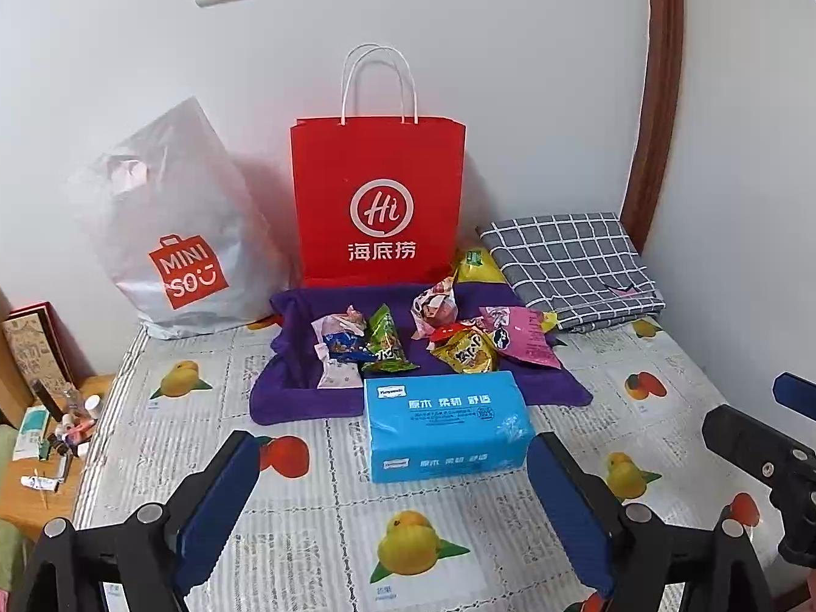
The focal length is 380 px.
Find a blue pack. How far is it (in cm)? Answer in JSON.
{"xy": [459, 423], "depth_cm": 32.1}
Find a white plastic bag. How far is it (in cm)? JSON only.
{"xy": [175, 226], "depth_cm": 37.9}
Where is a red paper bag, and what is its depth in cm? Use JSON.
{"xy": [377, 185], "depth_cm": 45.4}
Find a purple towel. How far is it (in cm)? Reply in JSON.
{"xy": [283, 393], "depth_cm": 37.2}
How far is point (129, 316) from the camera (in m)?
0.59
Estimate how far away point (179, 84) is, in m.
0.39
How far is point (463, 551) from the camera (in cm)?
27.8
